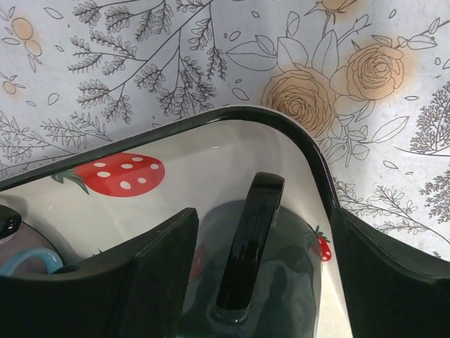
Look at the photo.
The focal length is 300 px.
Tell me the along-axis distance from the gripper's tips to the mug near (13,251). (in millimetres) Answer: around 15 mm
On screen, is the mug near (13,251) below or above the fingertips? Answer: below
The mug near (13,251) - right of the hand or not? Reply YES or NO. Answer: NO
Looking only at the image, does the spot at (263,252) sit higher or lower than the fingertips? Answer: lower
